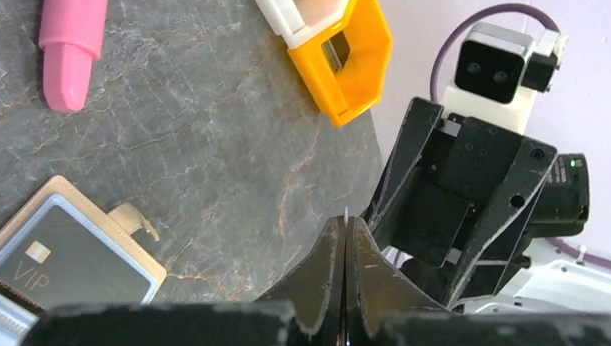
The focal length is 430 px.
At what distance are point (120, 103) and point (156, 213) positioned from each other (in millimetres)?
83

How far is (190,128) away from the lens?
375mm

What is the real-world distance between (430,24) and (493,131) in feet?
1.57

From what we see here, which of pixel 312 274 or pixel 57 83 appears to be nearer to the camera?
pixel 312 274

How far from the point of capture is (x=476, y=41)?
0.26 metres

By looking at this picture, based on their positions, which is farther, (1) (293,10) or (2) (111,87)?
(1) (293,10)

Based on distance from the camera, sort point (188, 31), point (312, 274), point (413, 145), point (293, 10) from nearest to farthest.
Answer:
point (312, 274) < point (413, 145) < point (188, 31) < point (293, 10)

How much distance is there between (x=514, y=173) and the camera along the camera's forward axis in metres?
0.24

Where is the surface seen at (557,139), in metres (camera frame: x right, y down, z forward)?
(0.403, -0.054, 0.653)

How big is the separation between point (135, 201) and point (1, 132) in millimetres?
91

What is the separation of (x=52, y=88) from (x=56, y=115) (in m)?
0.02

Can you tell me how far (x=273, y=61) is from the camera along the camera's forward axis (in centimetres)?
49.7

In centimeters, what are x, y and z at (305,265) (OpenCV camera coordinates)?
(0.0, 2.1, 10.1)

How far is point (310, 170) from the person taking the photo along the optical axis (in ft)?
1.76

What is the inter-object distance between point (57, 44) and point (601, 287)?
18.06 inches

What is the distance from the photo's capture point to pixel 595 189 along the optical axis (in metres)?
0.66

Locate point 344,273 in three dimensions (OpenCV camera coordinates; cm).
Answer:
(0.9, 2.2, 9.6)

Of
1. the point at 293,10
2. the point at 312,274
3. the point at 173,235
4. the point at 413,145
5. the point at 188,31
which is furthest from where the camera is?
the point at 293,10

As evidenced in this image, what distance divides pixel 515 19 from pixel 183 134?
52.6 cm

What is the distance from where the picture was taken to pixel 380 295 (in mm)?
81

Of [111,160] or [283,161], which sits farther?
[283,161]

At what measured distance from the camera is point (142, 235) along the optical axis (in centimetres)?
32.1

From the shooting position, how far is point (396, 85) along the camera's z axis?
739mm
